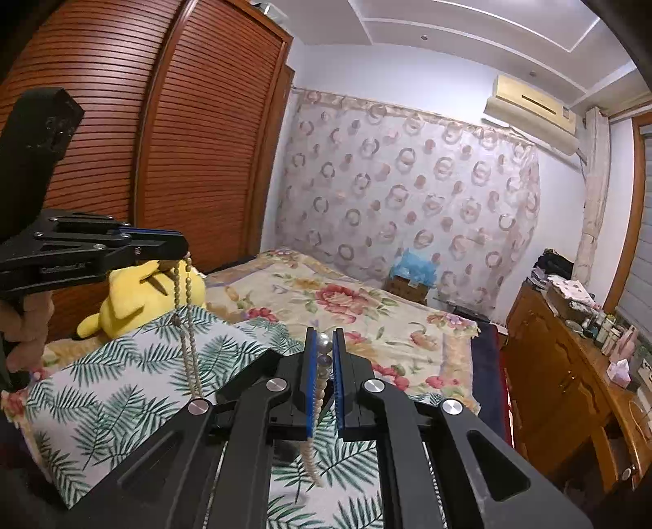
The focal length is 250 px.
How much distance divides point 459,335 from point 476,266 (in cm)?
93.2

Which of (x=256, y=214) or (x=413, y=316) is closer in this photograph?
(x=413, y=316)

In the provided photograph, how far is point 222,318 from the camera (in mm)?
895

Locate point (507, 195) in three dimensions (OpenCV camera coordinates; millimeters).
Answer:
(1461, -633, 1551)

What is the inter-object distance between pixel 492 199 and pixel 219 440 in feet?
7.15

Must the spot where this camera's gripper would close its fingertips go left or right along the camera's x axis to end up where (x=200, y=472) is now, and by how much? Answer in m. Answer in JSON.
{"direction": "left", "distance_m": 0.034}

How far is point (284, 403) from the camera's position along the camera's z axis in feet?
0.24

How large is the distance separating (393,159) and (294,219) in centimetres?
107.4

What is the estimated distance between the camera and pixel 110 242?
0.10m

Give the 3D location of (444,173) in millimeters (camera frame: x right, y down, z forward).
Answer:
(965, -816, 1742)

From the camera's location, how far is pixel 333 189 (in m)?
2.13

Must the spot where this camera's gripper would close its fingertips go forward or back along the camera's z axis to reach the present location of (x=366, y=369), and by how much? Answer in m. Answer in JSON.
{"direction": "back", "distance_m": 0.036}

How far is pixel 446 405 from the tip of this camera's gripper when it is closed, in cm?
7.5

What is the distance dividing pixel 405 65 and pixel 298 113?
3.634 feet

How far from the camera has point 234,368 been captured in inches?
15.49

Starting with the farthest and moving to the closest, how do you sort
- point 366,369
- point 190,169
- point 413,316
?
point 413,316 > point 190,169 > point 366,369

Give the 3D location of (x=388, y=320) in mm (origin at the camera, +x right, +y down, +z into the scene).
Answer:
(313, 227, 1196)

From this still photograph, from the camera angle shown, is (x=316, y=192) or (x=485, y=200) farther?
(x=316, y=192)

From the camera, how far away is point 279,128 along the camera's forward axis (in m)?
2.00

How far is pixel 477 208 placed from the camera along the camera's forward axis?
1703 millimetres

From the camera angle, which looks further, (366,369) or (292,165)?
(292,165)

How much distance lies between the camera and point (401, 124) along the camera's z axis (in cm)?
174.3

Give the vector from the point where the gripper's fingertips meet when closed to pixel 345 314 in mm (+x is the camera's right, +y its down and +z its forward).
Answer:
(97, 151, 1048)

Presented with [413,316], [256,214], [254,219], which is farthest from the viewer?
[256,214]

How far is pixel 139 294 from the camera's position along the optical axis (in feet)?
1.94

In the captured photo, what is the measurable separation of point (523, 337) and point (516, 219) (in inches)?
36.85

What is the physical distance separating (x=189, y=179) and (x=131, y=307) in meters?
0.63
